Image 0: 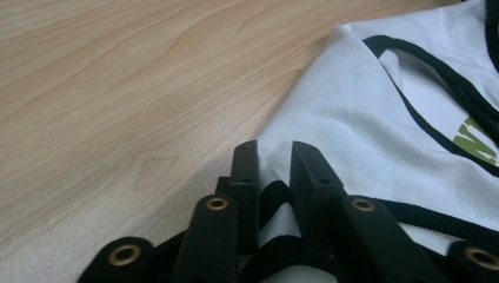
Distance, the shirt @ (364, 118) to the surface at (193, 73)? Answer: About 3.5in.
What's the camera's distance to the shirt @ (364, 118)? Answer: Depth: 3.9in.
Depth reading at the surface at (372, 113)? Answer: It's roughly 3.9in from the lens.
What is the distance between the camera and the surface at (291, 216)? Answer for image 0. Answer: I'd estimate 3.3in.
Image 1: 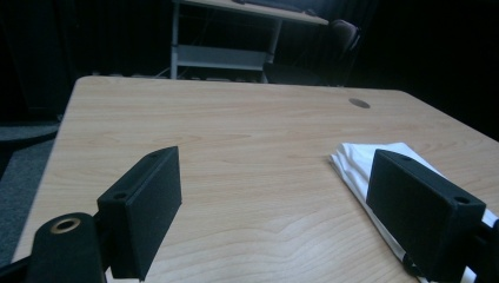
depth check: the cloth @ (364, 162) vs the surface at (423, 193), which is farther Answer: That would be the cloth @ (364, 162).
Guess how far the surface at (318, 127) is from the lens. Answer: 17.2in or so.
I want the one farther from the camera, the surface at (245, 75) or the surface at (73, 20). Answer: The surface at (245, 75) is the farther one.
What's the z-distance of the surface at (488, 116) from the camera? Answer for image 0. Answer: That's 6.3in.
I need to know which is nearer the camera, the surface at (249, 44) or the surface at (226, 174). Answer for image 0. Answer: The surface at (226, 174) sits closer.
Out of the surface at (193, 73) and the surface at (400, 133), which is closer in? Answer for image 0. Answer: That would be the surface at (400, 133).
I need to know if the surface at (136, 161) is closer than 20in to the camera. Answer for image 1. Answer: Yep.
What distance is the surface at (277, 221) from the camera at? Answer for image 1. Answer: About 9.9in from the camera.
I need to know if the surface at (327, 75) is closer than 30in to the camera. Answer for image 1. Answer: Nope.
